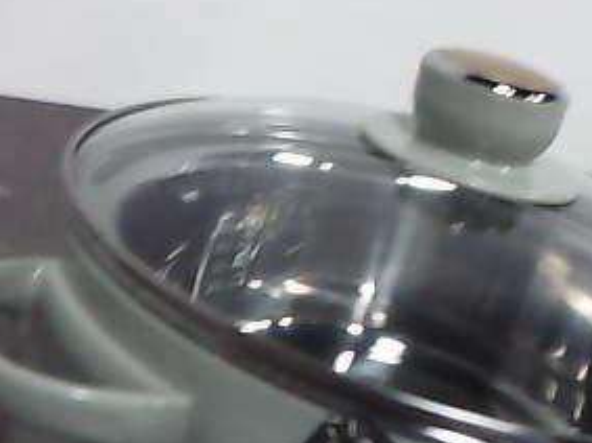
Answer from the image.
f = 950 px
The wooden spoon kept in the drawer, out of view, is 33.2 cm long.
Between the spot seen at (224, 431) and the point at (396, 13), which is at greater depth? Tell me briefly. The point at (396, 13) is further.
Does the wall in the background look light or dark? Light
Check whether the distance from the camera to the point at (105, 53) is below 1.5 m. Return a boolean. True
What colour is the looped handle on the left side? The handle is a pale greyish green.
How far does the point at (287, 172) lie from the point of view of this shot? Tell me briefly. 0.36 m or so.
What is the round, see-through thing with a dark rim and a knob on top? A glass pot lid
need distance the point at (302, 97) to the spot seen at (224, 431)
Tell me briefly. Roughly 0.66 m in a straight line.
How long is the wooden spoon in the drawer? 33.2 cm
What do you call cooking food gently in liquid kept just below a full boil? Simmering
